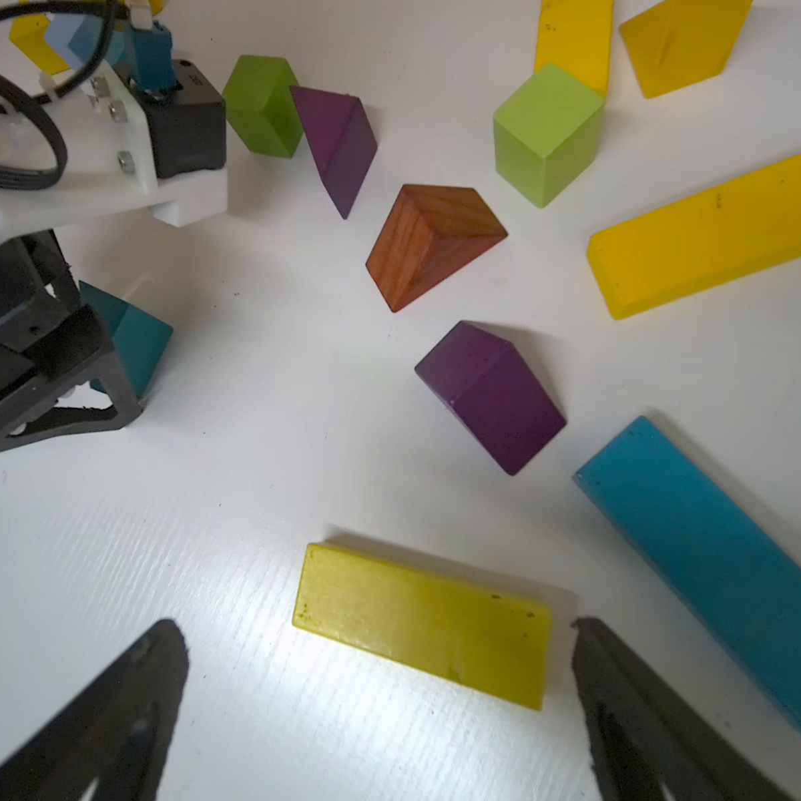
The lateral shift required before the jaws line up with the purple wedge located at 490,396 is four centimetres right.
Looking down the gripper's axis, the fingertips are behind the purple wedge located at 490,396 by eight centimetres.
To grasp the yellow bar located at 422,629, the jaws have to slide right.
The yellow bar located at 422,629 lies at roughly fifteen centimetres from the camera.
